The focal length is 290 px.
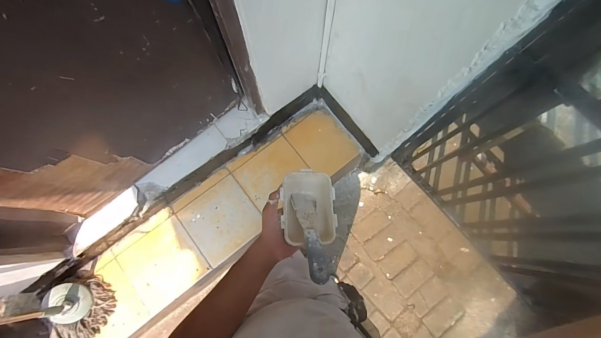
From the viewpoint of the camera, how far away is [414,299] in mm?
1359

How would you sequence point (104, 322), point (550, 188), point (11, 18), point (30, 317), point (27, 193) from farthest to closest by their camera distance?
point (550, 188) → point (104, 322) → point (30, 317) → point (27, 193) → point (11, 18)

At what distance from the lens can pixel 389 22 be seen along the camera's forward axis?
27.24 inches

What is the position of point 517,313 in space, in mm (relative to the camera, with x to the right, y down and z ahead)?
(1016, 678, 1337)

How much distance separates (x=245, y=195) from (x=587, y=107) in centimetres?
110.3

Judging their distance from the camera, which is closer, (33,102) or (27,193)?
(33,102)

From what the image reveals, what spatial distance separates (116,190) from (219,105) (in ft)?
1.609

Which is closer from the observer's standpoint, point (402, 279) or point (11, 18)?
point (11, 18)

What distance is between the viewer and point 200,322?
1.442 ft

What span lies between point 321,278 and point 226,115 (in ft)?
2.898

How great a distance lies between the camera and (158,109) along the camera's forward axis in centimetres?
86.6

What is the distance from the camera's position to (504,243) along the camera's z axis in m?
1.464

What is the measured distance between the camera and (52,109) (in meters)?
0.661

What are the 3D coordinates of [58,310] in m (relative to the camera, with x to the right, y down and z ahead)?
(-0.871, 0.507, 1.025)

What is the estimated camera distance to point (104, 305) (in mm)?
1116

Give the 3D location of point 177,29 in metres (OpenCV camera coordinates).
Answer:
(-0.305, -0.345, 0.707)

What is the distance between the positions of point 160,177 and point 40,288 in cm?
59.0

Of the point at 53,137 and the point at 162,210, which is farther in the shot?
the point at 162,210

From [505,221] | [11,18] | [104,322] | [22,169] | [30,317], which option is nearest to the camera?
[11,18]

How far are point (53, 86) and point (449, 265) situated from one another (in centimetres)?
167.5

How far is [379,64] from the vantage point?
83.7 cm

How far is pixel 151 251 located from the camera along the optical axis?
1189 mm

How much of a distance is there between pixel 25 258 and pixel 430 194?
1.629 m
